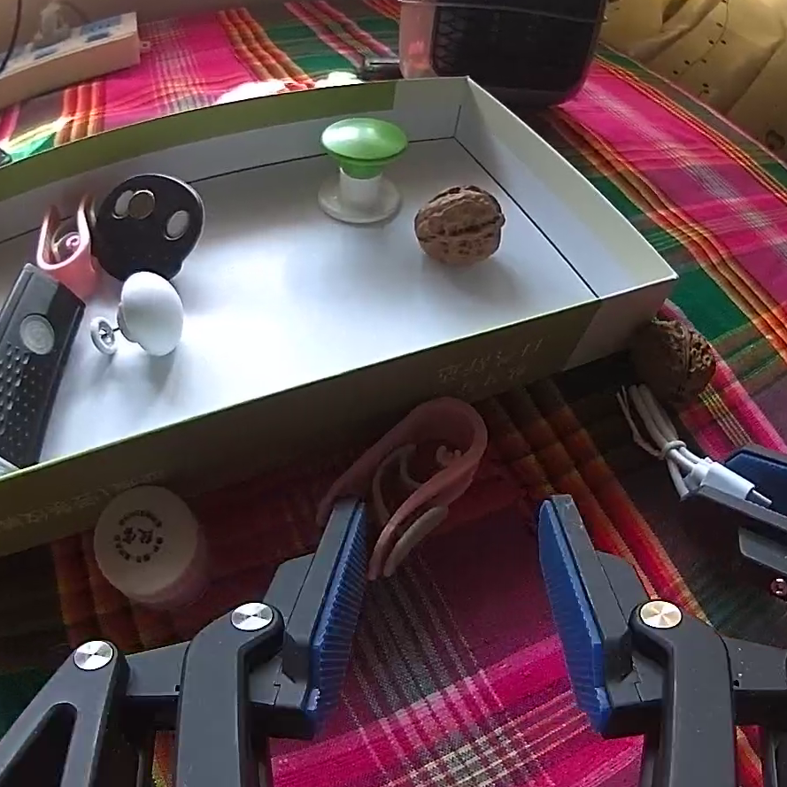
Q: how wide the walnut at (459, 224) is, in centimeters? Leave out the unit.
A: 3.1
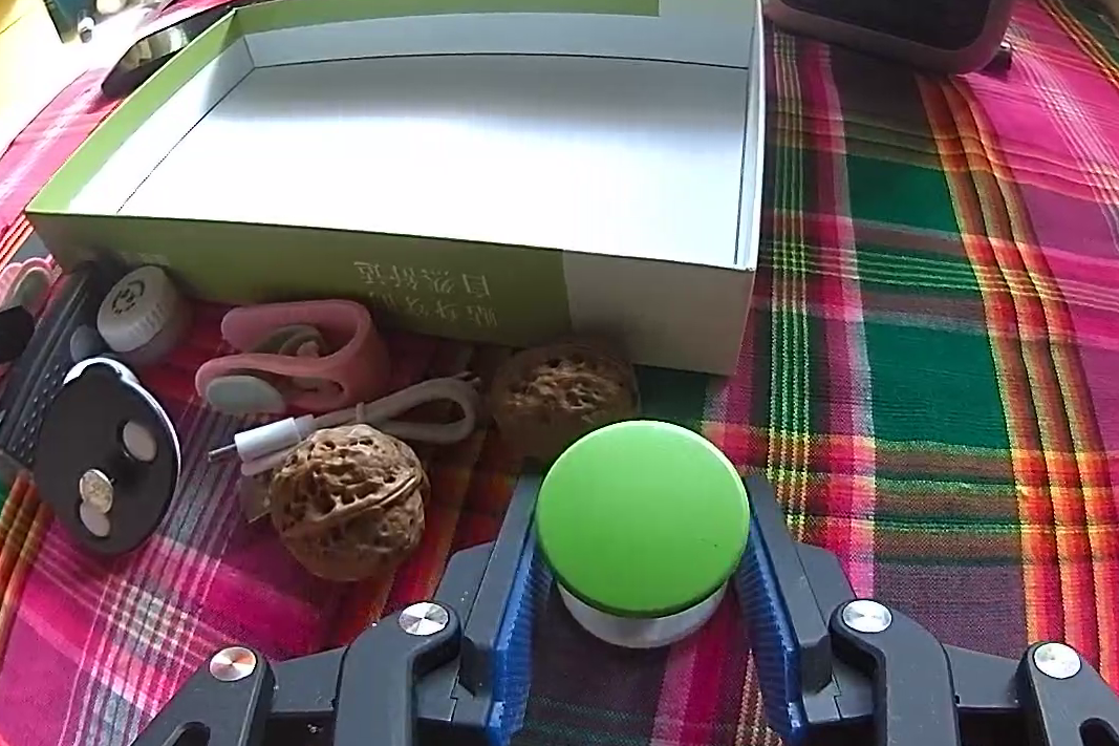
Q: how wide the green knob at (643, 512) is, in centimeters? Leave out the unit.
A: 3.2
